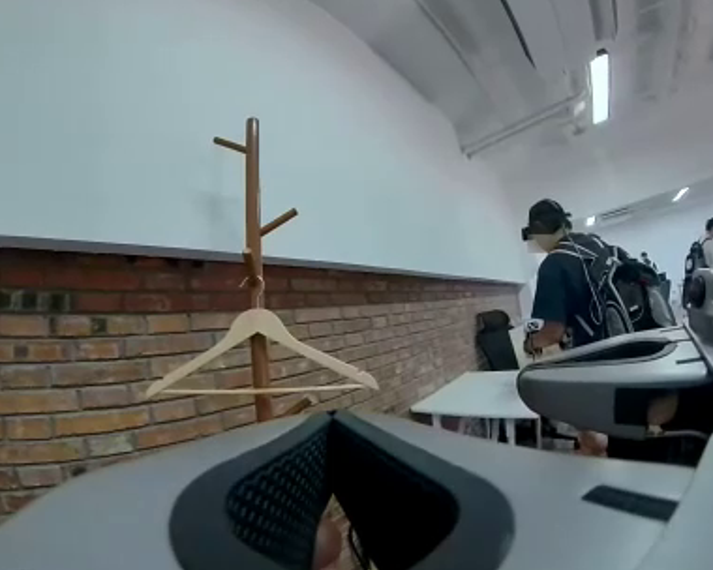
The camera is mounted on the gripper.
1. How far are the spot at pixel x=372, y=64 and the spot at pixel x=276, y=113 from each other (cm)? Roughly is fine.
120 cm.
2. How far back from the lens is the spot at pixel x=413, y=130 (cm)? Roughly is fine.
178 cm.
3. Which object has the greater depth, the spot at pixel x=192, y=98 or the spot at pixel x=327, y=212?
The spot at pixel x=327, y=212.
